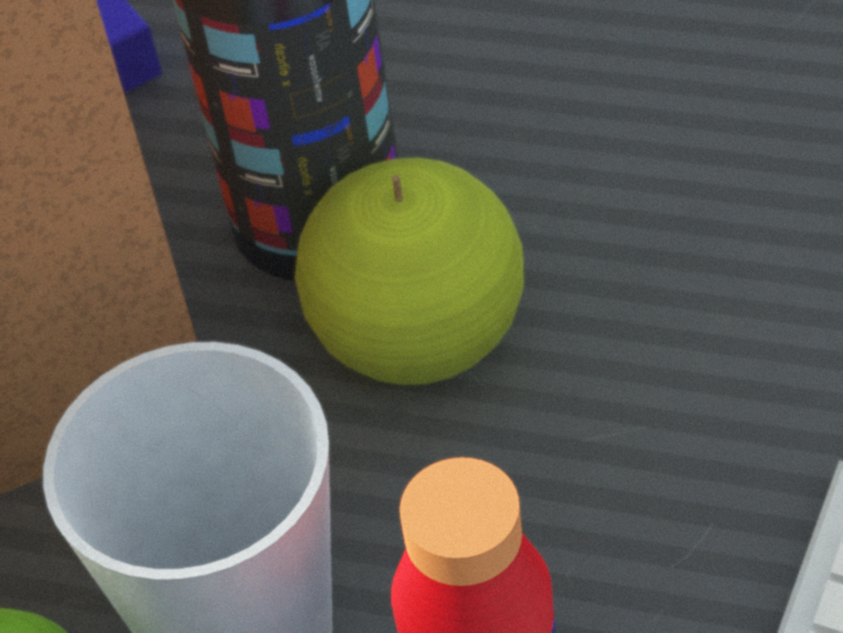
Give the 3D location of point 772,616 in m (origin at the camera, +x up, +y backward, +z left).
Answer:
(-0.094, -0.608, -0.110)

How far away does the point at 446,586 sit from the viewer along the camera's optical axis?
0.491 metres

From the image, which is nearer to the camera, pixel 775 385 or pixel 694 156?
pixel 775 385

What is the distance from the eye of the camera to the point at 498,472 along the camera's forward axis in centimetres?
49.2

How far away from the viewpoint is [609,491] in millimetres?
643

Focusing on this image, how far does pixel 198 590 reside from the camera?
525 millimetres

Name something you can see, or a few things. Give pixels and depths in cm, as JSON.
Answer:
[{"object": "cup", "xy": [198, 492], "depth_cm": 60.9}]

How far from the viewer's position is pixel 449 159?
747mm

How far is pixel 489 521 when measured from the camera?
48.3 cm

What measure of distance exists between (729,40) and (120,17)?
0.243m

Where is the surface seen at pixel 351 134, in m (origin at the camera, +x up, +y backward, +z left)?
(0.062, -0.666, 0.024)

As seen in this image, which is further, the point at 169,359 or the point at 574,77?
the point at 574,77

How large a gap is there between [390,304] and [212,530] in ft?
0.303

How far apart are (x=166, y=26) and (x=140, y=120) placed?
0.055 m

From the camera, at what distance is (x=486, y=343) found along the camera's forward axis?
649 mm

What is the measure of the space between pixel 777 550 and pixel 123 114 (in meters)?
0.249

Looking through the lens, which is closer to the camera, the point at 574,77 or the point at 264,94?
the point at 264,94

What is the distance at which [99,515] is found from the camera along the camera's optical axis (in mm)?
576
